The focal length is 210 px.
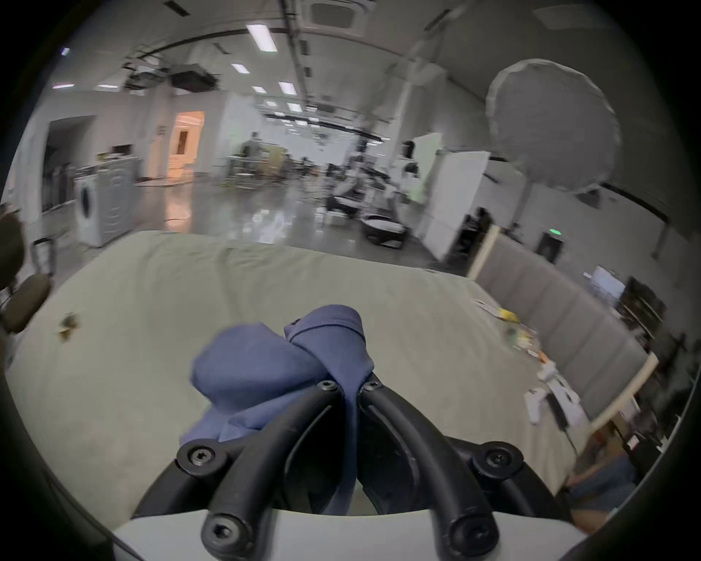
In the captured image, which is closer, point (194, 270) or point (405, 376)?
point (405, 376)

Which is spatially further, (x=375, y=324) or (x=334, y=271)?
(x=334, y=271)

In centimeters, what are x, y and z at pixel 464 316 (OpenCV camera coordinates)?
(49.2, 15.0, 80.4)

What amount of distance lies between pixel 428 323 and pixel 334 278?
389 millimetres

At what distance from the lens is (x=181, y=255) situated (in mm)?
626

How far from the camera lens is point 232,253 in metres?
0.76

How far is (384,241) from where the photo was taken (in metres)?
2.87

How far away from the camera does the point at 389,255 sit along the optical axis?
9.393 ft

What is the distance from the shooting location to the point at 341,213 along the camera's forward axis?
3.74 m

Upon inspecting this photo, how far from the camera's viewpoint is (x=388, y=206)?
2.80 meters

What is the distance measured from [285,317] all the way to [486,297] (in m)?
1.05

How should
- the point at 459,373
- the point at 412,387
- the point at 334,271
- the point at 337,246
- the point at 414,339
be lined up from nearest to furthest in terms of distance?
the point at 412,387, the point at 459,373, the point at 414,339, the point at 334,271, the point at 337,246

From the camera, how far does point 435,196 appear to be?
3094 mm

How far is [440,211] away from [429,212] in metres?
0.34

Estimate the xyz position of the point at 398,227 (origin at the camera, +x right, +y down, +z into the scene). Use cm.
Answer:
(69.7, -79.3, 293.2)

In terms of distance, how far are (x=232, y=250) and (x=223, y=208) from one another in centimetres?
303.2

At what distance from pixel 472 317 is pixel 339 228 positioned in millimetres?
2897

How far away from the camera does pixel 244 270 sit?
0.67 metres

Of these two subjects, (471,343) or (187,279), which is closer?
(187,279)

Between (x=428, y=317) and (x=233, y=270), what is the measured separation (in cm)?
71.9

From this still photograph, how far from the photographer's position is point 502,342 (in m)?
0.69

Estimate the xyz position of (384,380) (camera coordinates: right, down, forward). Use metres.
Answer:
(0.075, 0.225, 0.432)

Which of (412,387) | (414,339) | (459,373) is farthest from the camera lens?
(414,339)
